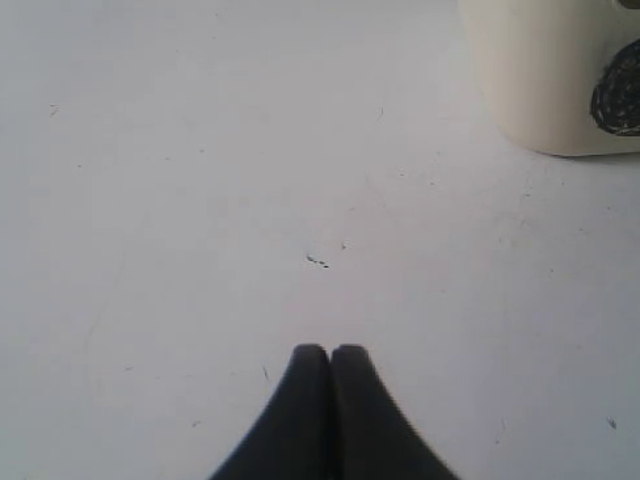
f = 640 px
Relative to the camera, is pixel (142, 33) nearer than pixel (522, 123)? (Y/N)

N.

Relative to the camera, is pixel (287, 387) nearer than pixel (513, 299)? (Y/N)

Y.

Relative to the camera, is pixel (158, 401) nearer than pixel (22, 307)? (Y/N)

Y.

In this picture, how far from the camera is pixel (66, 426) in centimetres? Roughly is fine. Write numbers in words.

Twenty-eight centimetres.

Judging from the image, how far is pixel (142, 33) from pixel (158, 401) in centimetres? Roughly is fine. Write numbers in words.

Thirty-seven centimetres.

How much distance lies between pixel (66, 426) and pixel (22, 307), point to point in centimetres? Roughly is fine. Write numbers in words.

Eight centimetres.

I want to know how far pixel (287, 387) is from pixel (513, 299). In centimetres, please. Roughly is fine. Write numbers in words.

Twenty-three centimetres.

